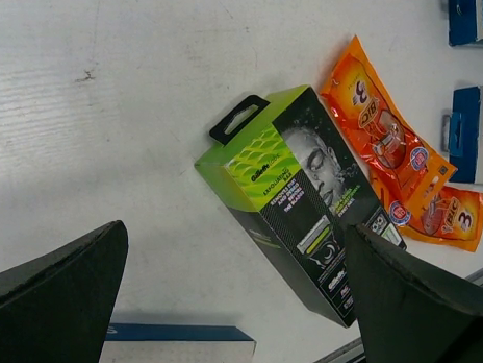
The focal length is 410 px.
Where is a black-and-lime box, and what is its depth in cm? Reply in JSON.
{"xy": [284, 170], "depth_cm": 30.2}
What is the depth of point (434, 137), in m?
0.47
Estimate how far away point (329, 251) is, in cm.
32.6
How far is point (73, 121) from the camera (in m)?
0.28
